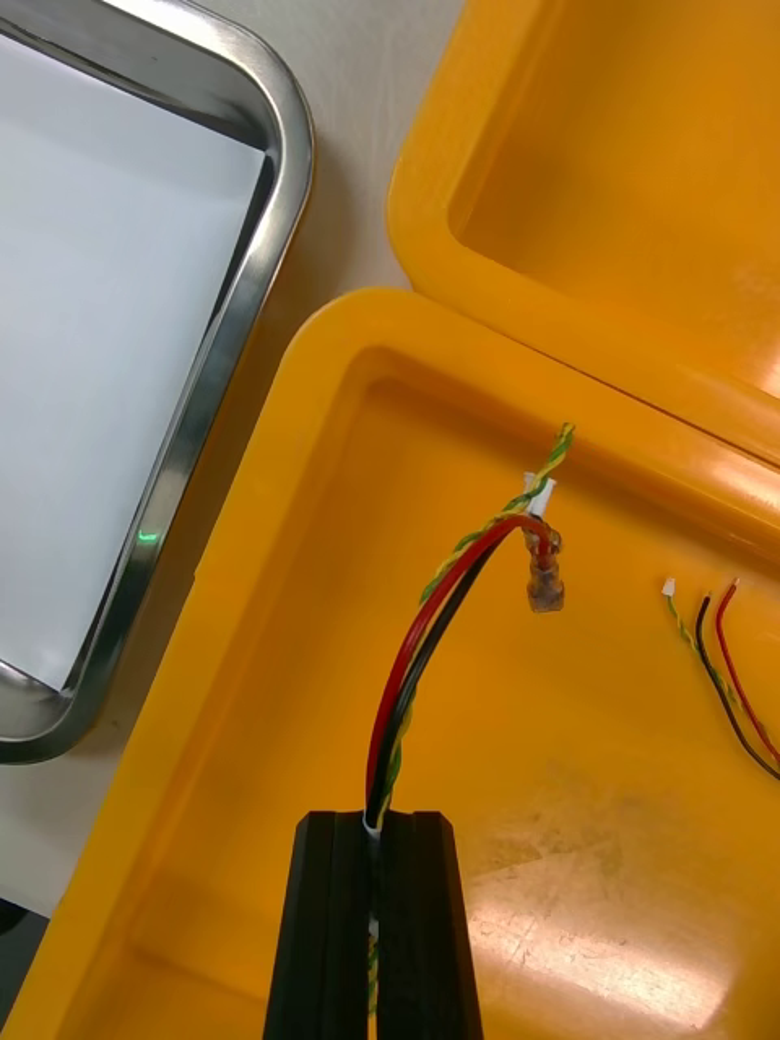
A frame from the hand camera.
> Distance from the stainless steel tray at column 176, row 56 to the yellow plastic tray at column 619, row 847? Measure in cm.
roughly 32.7 cm
